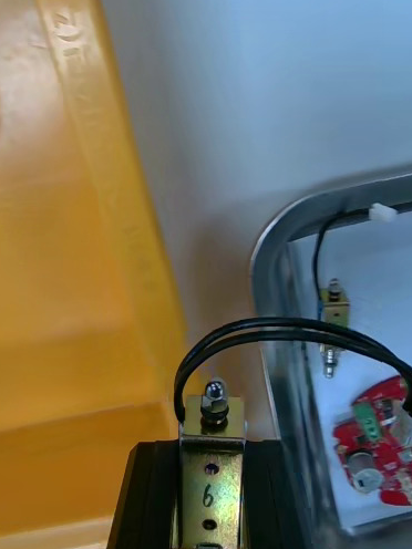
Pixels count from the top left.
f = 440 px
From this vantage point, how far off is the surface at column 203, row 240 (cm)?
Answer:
~21.7 centimeters.
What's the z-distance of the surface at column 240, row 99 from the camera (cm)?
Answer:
~19.0 centimeters.
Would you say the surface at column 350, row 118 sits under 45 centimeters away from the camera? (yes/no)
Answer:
Yes.
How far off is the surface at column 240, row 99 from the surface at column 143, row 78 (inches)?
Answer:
~1.7 inches.
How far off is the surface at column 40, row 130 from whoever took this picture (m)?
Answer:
~0.190 meters.
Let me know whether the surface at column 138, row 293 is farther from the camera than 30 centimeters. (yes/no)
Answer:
No.
